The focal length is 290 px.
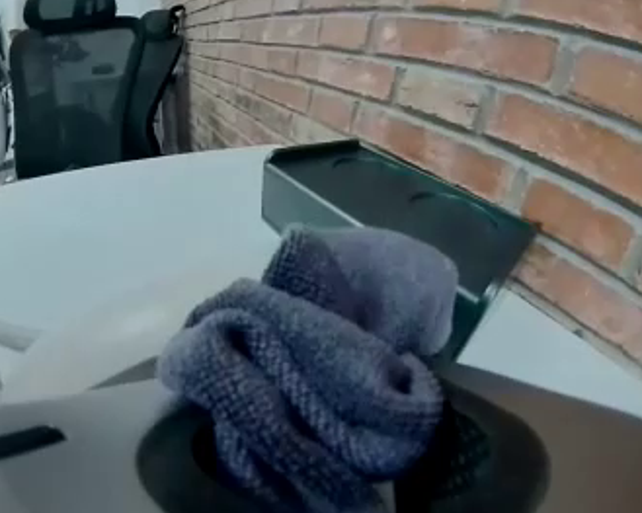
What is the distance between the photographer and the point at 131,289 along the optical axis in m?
0.231

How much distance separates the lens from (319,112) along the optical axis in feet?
1.481

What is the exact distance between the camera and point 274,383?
6.8 cm

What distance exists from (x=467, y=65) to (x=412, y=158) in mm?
125

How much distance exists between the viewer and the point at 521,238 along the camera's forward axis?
0.222 m

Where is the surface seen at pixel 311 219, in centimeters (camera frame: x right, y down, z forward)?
(-0.9, -3.3, 26.1)

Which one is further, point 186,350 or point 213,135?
point 213,135

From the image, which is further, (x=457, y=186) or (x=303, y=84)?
(x=303, y=84)

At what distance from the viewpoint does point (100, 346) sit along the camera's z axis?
185 millimetres

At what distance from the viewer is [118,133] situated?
2.463ft

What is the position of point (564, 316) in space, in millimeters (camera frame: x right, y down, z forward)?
(232, 68, 234)

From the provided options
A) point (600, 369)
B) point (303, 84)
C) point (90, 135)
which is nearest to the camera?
point (600, 369)

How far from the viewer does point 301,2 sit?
39.9 centimetres

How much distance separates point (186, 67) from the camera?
1.168 meters

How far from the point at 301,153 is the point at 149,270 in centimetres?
19.2

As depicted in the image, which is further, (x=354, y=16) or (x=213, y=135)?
(x=213, y=135)

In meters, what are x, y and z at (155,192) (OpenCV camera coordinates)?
(-0.222, -0.079, 0.362)

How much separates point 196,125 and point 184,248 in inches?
45.90

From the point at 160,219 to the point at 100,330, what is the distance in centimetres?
15.6

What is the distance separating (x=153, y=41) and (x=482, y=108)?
57.97 inches

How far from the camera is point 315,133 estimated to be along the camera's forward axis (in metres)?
0.478

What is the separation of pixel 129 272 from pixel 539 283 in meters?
0.384

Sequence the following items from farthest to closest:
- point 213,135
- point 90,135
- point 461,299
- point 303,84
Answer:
point 213,135 → point 90,135 → point 303,84 → point 461,299
